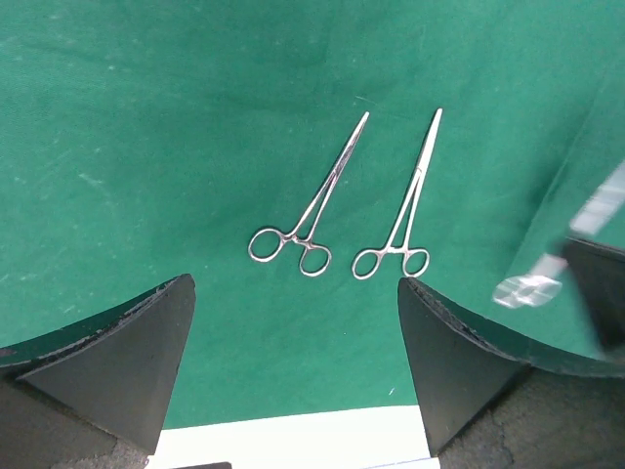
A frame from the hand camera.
the spot at (x=346, y=433) z distance from camera - 431 millimetres
camera range to the spot at (x=238, y=99) - 221 millimetres
nearer of the spot at (x=573, y=361) and the spot at (x=176, y=169) - the spot at (x=573, y=361)
